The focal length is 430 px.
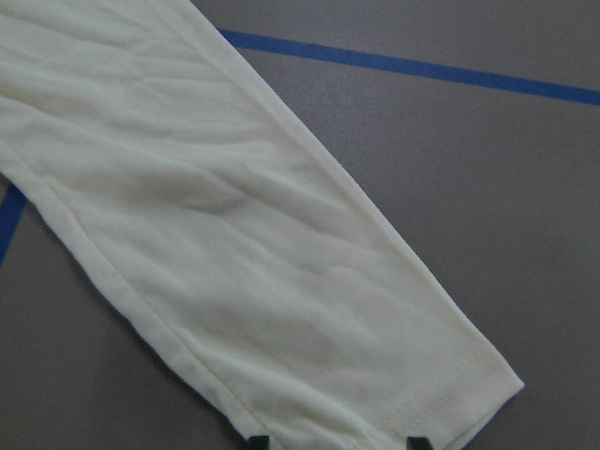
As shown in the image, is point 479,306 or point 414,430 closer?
point 414,430

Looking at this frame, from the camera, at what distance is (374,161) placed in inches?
8.38

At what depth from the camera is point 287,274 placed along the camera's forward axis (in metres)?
0.19

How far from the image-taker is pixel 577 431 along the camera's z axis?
177mm

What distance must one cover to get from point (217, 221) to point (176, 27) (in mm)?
113

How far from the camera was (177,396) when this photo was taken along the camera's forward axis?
0.17 metres

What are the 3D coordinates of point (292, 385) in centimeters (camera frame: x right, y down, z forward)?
(-0.4, 6.4, 17.1)

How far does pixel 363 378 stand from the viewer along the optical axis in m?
0.17

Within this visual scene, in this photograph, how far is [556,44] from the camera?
0.26 metres

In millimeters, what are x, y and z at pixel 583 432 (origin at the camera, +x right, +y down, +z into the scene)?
(116, 86, 177)

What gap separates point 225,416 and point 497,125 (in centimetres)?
19.4

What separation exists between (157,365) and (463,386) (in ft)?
0.40

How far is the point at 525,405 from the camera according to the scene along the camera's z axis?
0.18m

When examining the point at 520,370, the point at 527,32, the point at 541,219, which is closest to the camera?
the point at 520,370

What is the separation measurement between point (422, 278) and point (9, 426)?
0.17 metres

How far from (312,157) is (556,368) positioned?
142mm

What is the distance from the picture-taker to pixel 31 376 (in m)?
0.16

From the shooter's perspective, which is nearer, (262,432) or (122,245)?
(262,432)

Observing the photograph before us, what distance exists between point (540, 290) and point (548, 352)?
0.03m

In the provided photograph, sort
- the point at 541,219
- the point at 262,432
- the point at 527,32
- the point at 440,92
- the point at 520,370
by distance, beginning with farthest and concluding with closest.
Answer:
1. the point at 527,32
2. the point at 440,92
3. the point at 541,219
4. the point at 520,370
5. the point at 262,432

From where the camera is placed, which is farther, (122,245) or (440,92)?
(440,92)

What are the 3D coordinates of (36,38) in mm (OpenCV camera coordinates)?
(-134, -93, 217)

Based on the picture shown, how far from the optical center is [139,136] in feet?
0.67
